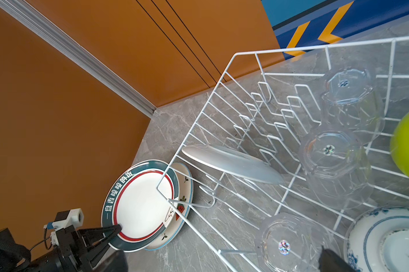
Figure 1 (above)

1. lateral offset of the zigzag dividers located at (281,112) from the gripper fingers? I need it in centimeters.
Right 13.5cm
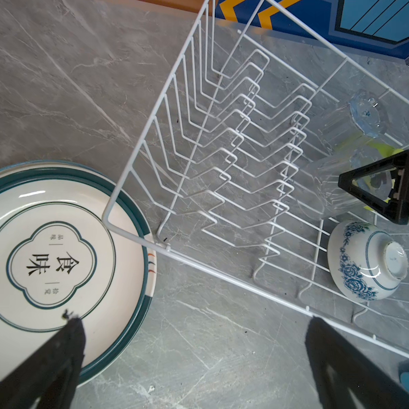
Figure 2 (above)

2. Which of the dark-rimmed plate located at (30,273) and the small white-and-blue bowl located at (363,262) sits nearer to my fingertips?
The dark-rimmed plate
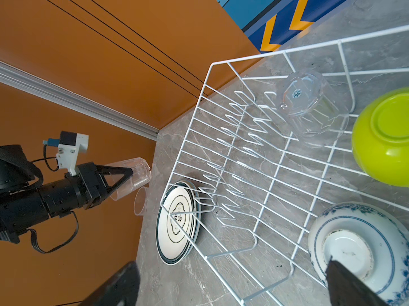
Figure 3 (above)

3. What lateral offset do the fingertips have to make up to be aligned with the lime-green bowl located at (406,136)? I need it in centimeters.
Right 17.6cm
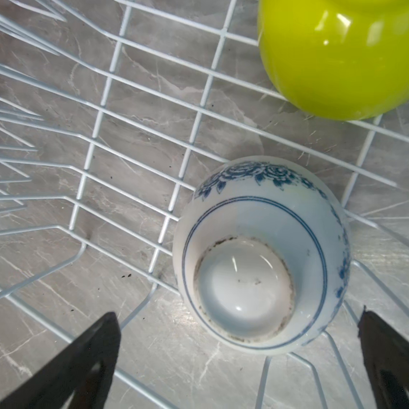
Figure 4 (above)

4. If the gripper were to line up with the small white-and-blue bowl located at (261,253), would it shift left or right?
Right
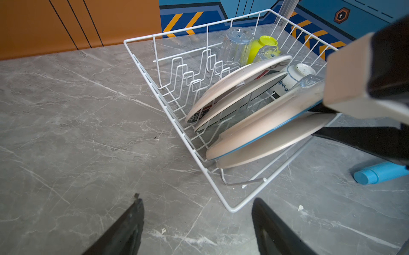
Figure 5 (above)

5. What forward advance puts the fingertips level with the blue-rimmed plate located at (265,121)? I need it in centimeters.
Approximately 7.2cm
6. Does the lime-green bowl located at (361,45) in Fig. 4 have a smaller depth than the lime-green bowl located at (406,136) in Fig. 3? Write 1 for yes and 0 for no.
1
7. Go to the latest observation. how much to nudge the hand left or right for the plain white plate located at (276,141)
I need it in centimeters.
Right 8.3cm
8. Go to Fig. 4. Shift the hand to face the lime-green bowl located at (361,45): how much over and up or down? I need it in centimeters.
Right 5.4cm; up 9.2cm
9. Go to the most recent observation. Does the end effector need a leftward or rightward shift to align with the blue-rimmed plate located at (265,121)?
Right
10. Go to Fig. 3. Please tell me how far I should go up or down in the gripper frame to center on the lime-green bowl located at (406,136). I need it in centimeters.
Up 2.5cm
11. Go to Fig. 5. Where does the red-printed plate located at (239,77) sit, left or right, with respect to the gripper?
Right
